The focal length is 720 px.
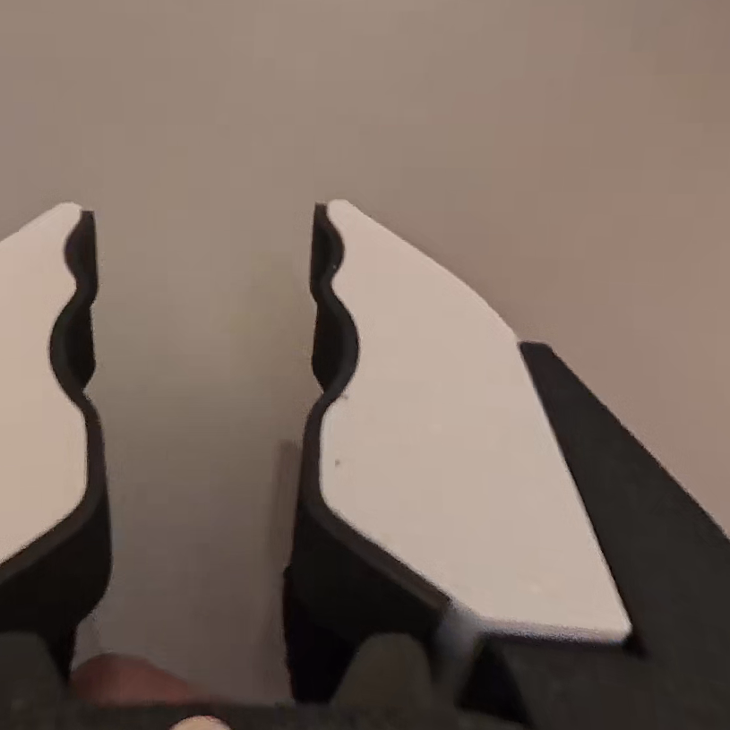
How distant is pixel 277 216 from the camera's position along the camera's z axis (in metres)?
0.210

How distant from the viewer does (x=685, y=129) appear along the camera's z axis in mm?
256

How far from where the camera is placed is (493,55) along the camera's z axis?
0.826ft

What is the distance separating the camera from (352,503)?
76 mm

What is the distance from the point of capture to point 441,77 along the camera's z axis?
24.3 centimetres

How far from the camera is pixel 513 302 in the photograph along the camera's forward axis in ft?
0.711

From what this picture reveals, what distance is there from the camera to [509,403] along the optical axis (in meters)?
0.090

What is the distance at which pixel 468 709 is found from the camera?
0.246ft

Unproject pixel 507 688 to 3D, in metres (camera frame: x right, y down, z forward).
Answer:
(0.011, 0.025, 0.067)

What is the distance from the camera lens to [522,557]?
0.074 meters
